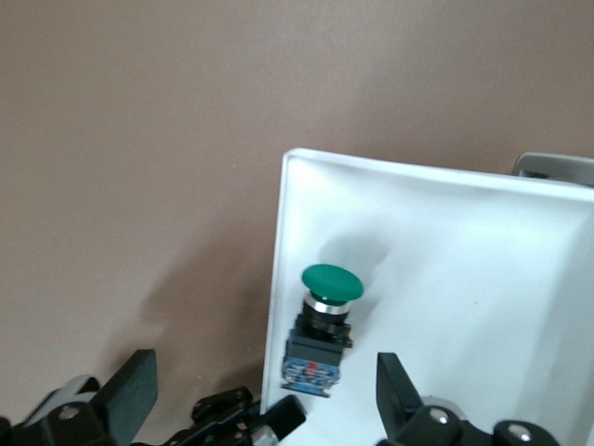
**What's the camera depth reading for the drawer near (x=447, y=243)? Roughly is fine.**
Around 24 centimeters.

**What's the camera depth reading for the spot at pixel (x=188, y=311)? Roughly is fine.**
Around 36 centimeters.

**What's the camera depth reading for the spot at pixel (x=202, y=209)? Roughly is fine.**
Around 33 centimeters.

**What's the camera depth reading for the button near (x=321, y=325)? Roughly is fine.**
Around 24 centimeters.

